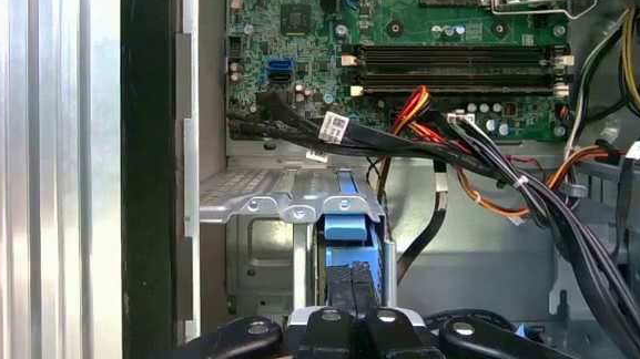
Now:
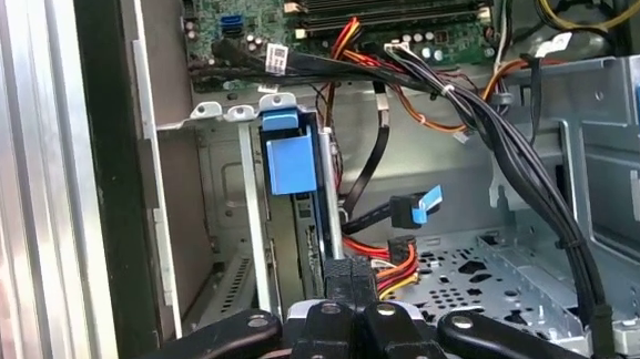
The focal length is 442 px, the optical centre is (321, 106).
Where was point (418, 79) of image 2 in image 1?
[487, 164]
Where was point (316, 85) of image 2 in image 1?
[371, 158]
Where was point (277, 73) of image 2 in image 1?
[331, 142]
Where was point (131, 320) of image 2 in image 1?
out of view
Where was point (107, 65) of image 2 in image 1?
[151, 148]
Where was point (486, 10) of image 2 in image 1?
[566, 89]
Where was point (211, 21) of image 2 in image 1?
[257, 63]
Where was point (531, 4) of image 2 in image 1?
[613, 83]
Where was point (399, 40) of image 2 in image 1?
[464, 110]
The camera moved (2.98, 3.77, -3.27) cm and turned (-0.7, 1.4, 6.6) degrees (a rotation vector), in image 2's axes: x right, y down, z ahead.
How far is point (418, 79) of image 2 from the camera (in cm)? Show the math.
Same point in image 1: (487, 164)
Lens distortion: small
Corrected for the turn = (487, 164) rotated by (0.7, -1.4, -6.6) degrees = (480, 139)
Disparity in x = 480 - 418 = 62 px
Pixels from centre = 480 - 321 = 159 px
Depth = (focal length · move right - pixels from centre · move ahead) / disparity = (442 · 2.98 - 159 · (-3.27)) / 62 = (1317.16 - (-519.93)) / 62 = 1837.09 / 62 = 29.6 cm
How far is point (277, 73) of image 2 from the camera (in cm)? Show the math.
Same point in image 1: (331, 142)
Lens distortion: small
Corrected for the turn = (331, 142) rotated by (0.7, -1.4, -6.6) degrees = (324, 136)
Disparity in y = 136 - 73 = 63 px
Pixels from centre = 136 - 106 = 30 px
Depth = (focal length · move down - pixels from centre · move ahead) / disparity = (442 · 3.77 - 30 · (-3.27)) / 63 = (1666.34 - (-98.1)) / 63 = 1764.44 / 63 = 28.0 cm
